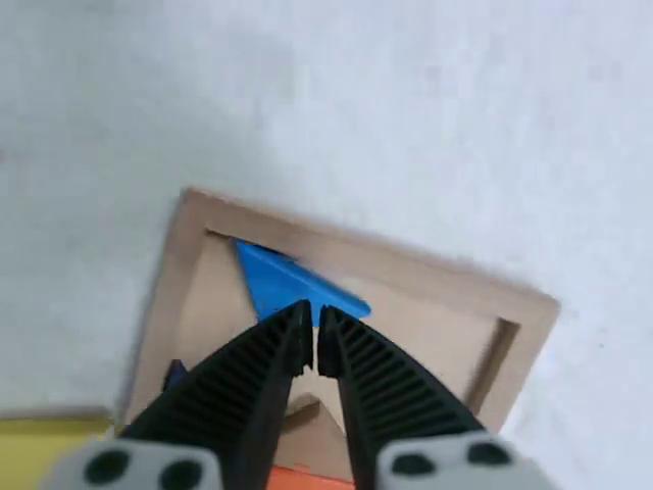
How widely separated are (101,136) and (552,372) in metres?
0.161

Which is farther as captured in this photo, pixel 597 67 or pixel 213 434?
pixel 597 67

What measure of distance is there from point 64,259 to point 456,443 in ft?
0.419

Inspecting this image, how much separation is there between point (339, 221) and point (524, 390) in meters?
0.088

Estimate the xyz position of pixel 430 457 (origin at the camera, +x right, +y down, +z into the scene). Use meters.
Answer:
(0.015, 0.034, 0.074)

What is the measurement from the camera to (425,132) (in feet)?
0.440

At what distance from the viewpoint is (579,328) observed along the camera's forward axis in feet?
0.499

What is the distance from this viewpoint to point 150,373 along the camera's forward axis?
0.497 feet

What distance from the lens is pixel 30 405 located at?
15.9 cm

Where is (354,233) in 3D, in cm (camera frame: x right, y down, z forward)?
(0.5, -0.4, 14.1)

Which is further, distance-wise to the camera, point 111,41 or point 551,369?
point 551,369

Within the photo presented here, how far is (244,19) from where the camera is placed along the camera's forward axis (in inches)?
4.94

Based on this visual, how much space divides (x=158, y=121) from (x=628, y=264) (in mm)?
150

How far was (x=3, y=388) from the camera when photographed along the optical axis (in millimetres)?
157

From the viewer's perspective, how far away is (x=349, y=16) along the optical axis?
12.5 cm

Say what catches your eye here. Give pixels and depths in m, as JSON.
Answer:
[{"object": "square wooden tray", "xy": [189, 256], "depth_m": 0.141}]

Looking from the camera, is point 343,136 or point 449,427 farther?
point 343,136

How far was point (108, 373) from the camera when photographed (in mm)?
155
